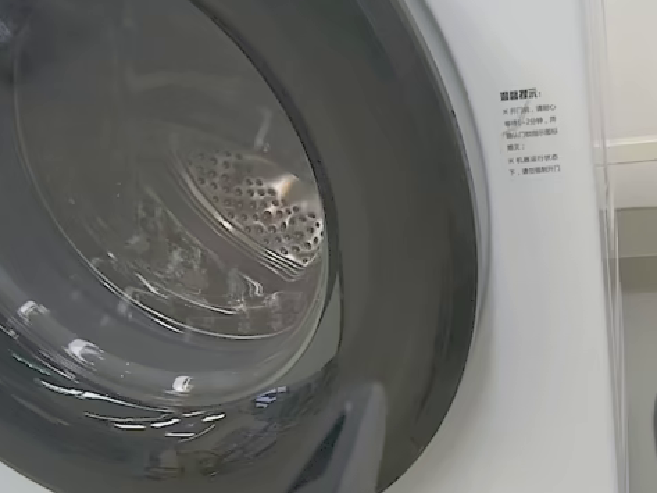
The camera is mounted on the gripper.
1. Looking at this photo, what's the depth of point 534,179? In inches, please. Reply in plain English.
From where the picture was taken, point 534,179 is about 14.0 inches away.
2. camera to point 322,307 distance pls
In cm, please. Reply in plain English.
The depth of point 322,307 is 44.3 centimeters.
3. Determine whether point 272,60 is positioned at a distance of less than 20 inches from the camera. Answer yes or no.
Yes.
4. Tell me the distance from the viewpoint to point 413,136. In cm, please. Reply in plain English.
Point 413,136 has a depth from the camera of 32.4 centimeters.
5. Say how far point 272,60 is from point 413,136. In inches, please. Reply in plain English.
As the crow flies, point 272,60 to point 413,136 is 3.3 inches.
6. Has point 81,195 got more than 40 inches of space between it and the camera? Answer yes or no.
No.
